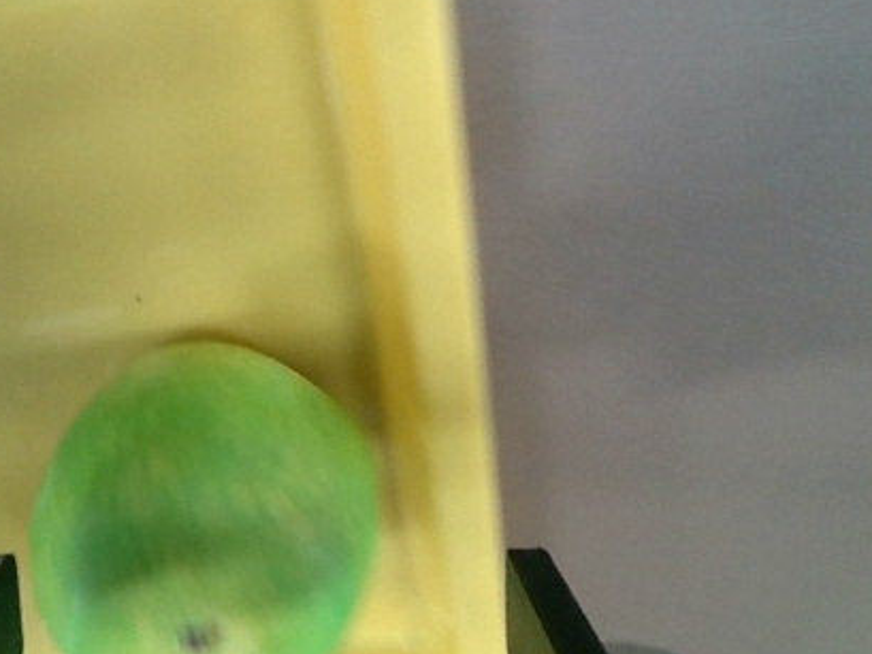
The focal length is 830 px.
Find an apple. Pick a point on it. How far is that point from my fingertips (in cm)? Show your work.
Where the fingertips would meet: at (264, 567), depth ≈ 16.4 cm
Apple: at (210, 531), depth ≈ 16.6 cm
Ahead = object depth - fingertip depth = 16.6 - 16.4 = 0.2 cm
Right of the fingertips ≈ -1.1 cm
Down from the fingertips ≈ -0.7 cm
Straight-line distance = sqrt(ahead^2 + right^2 + down^2) = sqrt(0.2^2 + (-1.1)^2 + (-0.7)^2) = 1.3 cm
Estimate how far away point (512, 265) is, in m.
0.20
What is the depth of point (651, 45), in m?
0.17
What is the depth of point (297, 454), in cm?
18.2
